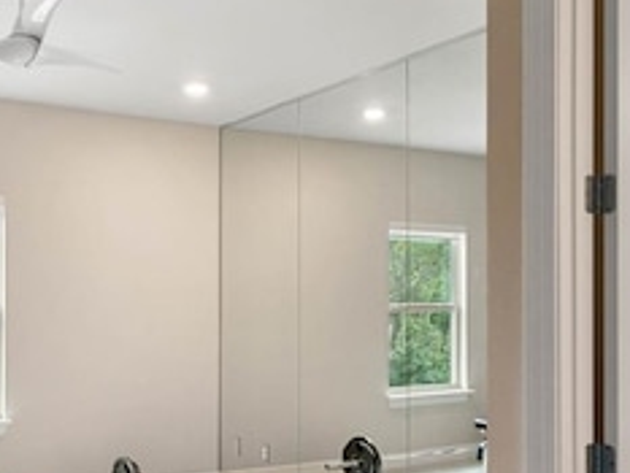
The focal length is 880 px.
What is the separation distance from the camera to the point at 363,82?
541 cm

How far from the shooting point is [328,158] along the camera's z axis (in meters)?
5.70

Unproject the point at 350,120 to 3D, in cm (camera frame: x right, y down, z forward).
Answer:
(19, -70, 553)

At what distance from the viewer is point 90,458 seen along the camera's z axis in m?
5.77

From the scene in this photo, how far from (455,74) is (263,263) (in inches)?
76.2

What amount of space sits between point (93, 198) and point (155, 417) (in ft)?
5.24

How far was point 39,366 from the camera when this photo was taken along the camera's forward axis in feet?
18.4

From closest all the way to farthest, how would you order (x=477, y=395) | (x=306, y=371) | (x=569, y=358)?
1. (x=569, y=358)
2. (x=477, y=395)
3. (x=306, y=371)

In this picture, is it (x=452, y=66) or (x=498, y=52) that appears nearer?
(x=498, y=52)

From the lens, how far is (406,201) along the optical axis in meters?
5.14

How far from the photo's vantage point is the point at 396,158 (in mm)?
5216

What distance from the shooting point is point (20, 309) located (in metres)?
5.55

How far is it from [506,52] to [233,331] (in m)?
4.40

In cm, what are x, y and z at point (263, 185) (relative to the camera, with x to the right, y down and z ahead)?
(-37, -35, 617)

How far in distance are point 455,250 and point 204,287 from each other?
214 cm

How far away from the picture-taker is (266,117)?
6.18 meters

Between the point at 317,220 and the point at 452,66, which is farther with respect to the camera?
the point at 317,220

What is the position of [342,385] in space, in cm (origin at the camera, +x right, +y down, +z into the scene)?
(15, 92, 542)

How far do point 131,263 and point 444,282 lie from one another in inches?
88.5

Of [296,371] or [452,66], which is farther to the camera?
[296,371]

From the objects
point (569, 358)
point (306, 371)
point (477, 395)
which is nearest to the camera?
point (569, 358)

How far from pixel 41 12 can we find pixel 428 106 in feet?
7.56

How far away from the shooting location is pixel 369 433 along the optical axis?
5204 mm
